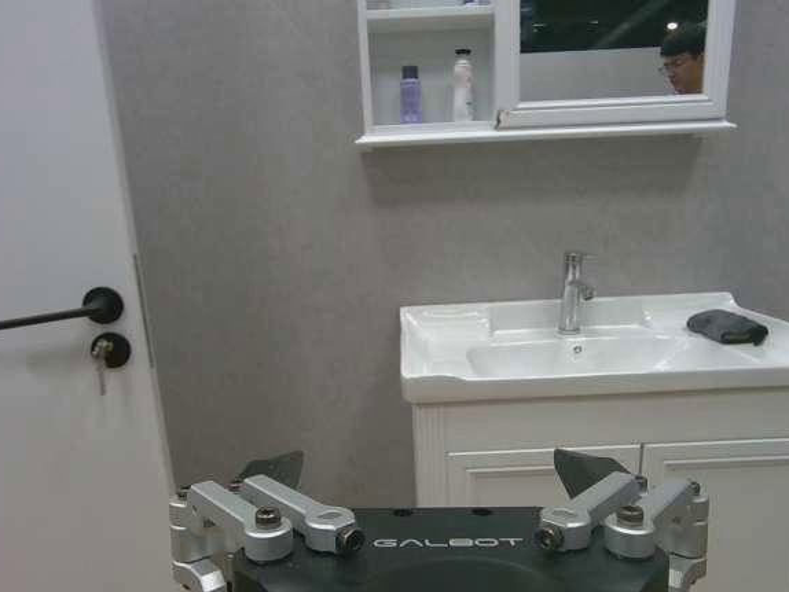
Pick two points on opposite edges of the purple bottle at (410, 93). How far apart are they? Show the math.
Actual span ~ 11.6 cm
Edges: (409, 66), (412, 122)
Apparent span = sqrt((412 - 409)**2 + (122 - 66)**2) = 56 px
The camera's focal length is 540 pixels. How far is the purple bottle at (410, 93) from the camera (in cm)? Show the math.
Depth = focal length * actual span / apparent span = 540 * 11.6 / 56 = 111.9 cm
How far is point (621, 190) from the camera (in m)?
1.258
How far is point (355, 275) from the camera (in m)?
1.302
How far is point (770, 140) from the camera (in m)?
1.237
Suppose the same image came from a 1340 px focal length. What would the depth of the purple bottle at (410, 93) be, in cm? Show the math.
Depth = focal length * actual span / apparent span = 1340 * 11.6 / 56 = 277.6 cm
